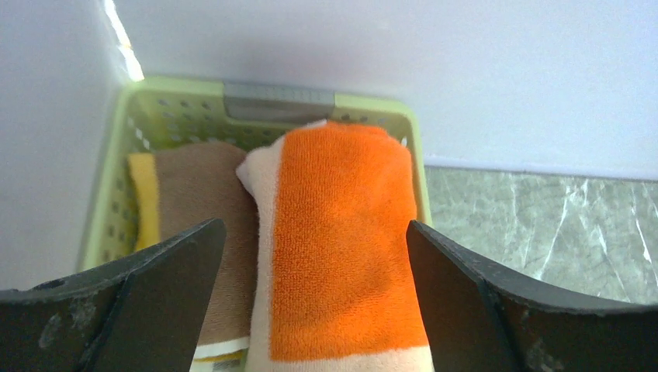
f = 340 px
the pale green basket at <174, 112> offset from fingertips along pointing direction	11 centimetres
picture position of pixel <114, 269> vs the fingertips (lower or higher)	Lower
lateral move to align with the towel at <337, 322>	Right by 1 centimetre
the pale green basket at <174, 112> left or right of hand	Left
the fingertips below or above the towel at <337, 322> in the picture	Above
